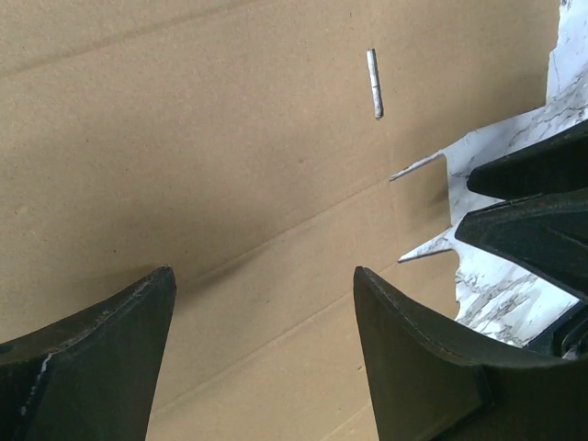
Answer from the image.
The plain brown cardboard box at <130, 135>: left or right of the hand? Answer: left
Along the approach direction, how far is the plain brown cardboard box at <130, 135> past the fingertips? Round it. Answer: 0.03 m
